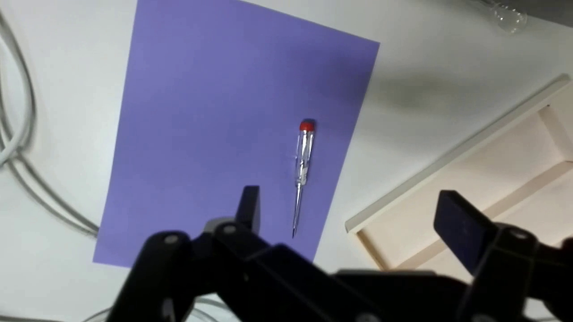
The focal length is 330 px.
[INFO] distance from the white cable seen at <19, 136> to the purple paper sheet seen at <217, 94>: 223 millimeters
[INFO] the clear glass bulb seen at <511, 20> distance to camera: 349 millimeters
